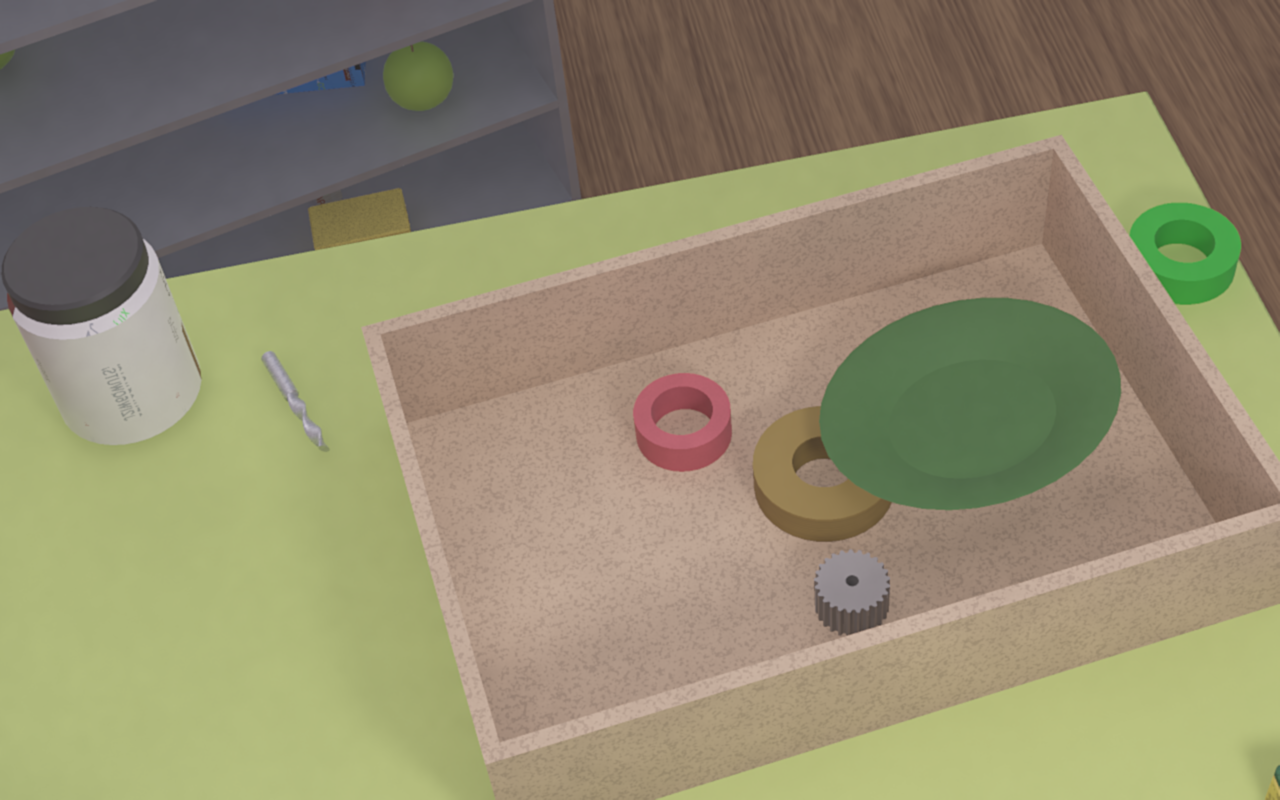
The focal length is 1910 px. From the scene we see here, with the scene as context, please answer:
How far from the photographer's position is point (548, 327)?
39.00 inches

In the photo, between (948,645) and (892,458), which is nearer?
(948,645)

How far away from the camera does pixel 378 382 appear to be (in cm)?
93.7

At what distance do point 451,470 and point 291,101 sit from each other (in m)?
1.155

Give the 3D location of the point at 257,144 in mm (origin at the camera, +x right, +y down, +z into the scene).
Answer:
(-403, -269, 2015)

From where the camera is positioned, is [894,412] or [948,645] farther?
[894,412]

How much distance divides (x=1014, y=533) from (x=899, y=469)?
6.7cm

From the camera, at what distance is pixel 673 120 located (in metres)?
2.220

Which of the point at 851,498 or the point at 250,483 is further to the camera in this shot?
the point at 250,483

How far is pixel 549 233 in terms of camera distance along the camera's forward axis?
109.8cm

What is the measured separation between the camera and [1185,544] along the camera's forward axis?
0.842 metres

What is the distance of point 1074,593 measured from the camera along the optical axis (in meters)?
0.840

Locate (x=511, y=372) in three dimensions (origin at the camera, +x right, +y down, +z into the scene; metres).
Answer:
(-0.068, -0.014, 1.008)

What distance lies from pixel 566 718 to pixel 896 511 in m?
0.196

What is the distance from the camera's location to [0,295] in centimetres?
190.3

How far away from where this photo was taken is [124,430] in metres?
1.007

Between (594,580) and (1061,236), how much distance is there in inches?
12.49
